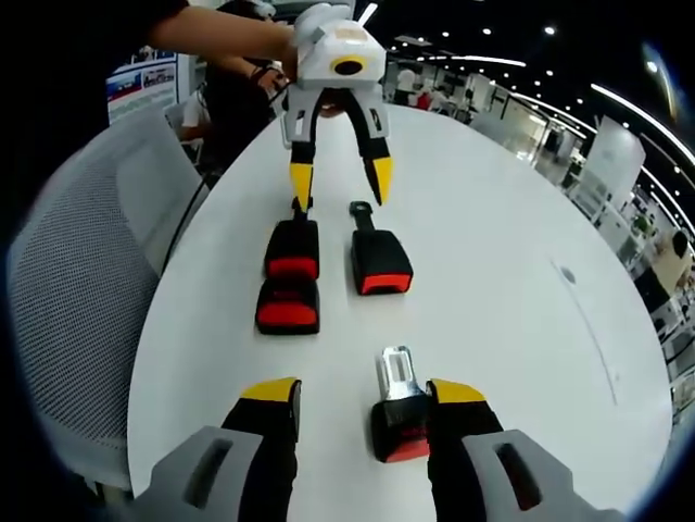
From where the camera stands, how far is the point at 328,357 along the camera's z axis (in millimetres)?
178

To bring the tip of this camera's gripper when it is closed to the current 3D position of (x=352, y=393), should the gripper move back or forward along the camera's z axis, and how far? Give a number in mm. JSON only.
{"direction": "forward", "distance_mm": 35}

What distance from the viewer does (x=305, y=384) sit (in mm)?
160

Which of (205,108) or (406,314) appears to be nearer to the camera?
(406,314)

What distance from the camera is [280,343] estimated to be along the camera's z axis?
18.0 cm

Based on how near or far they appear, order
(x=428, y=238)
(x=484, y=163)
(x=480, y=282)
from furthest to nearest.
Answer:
(x=484, y=163), (x=428, y=238), (x=480, y=282)

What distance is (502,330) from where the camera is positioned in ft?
0.69

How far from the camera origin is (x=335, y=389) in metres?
0.16

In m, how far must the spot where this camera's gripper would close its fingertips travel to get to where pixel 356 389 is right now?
0.05

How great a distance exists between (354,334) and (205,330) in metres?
0.14

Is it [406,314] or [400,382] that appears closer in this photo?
[400,382]

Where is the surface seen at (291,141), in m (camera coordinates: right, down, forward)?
(-0.060, -0.119, 0.184)

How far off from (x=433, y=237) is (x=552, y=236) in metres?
0.35

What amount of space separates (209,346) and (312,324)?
98mm

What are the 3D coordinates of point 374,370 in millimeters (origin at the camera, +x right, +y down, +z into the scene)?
(14, 81, 175)

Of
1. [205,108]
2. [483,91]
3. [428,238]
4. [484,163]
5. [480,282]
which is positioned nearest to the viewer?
[480,282]

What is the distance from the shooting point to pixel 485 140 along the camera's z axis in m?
0.96

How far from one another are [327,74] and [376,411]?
0.909ft

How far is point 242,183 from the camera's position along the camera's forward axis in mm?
350

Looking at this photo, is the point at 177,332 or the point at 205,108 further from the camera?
the point at 205,108

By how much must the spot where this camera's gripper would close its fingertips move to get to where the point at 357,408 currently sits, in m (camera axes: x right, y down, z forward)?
(-0.003, 0.042, 0.027)

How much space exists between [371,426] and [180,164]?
0.45m

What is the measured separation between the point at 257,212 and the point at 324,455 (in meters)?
0.29

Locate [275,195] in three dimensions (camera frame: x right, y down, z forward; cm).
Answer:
(-12.5, -11.6, 32.8)

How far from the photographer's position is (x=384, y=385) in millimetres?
166

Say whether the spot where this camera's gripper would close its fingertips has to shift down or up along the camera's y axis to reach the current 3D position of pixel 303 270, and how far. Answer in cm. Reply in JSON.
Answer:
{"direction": "up", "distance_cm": 6.2}

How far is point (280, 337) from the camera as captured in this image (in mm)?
183
